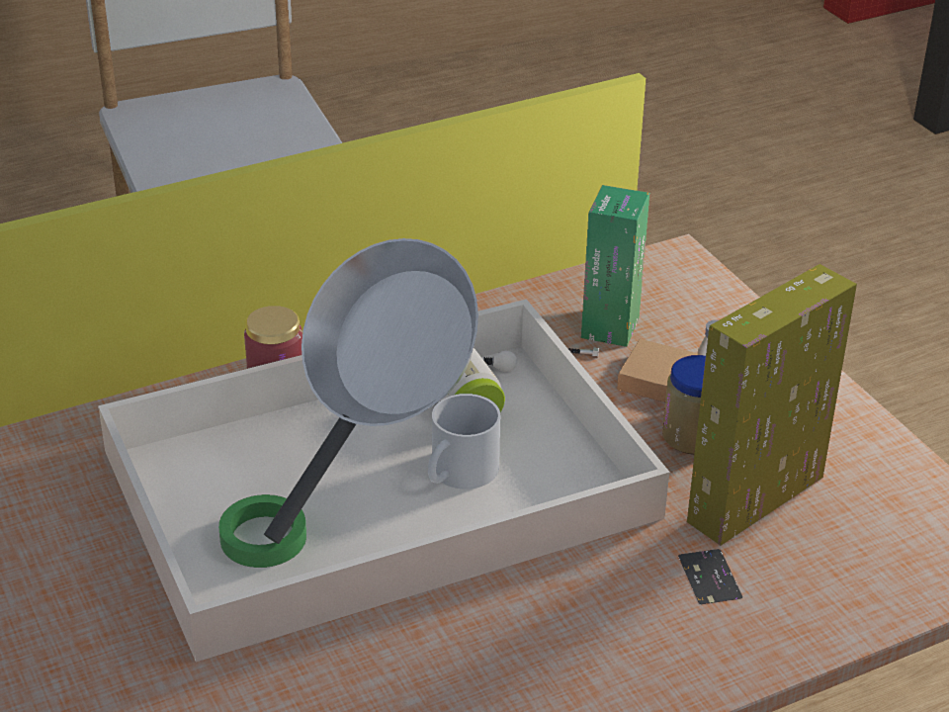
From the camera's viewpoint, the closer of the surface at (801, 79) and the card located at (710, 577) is the card located at (710, 577).
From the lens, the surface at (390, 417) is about 2.06 m away.
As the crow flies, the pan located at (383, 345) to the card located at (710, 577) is 0.49 m.
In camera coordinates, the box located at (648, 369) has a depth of 2.32 m.
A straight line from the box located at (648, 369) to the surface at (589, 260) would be 0.17 m long.
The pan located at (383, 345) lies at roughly 2.12 m from the camera.
